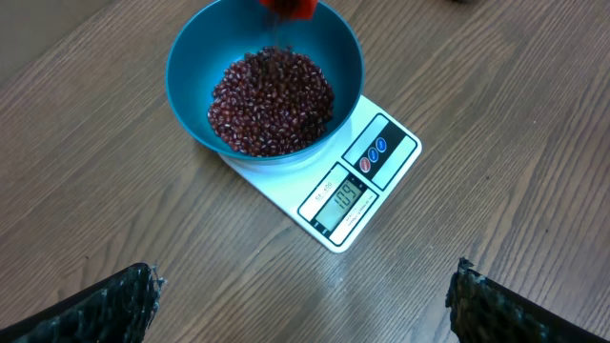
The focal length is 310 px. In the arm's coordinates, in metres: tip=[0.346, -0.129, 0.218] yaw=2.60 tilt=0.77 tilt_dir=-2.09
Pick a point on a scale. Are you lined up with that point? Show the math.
Scale: pixel (357, 194)
Going straight down, the gripper lands at: (309, 275)
Gap right in the picture: about 0.048 m
Gap up in the picture: about 0.078 m
Picture right, in the arm's axes = (cos(yaw), sin(yaw)) = (cos(2.60), sin(2.60)) = (-0.857, 0.516)
Picture up, in the arm's axes = (-sin(yaw), cos(yaw)) = (-0.516, -0.857)
Move = gap right * picture right + gap up * picture up = 0.048 * (-0.857, 0.516) + 0.078 * (-0.516, -0.857) = (-0.081, -0.042) m
Goal = tip + move = (0.346, -0.129) + (-0.081, -0.042) = (0.265, -0.171) m
Distance to move = sqrt((-0.081)^2 + (-0.042)^2) = 0.091 m
Lined up (within 0.02 m)? 0.091 >= 0.02, so no
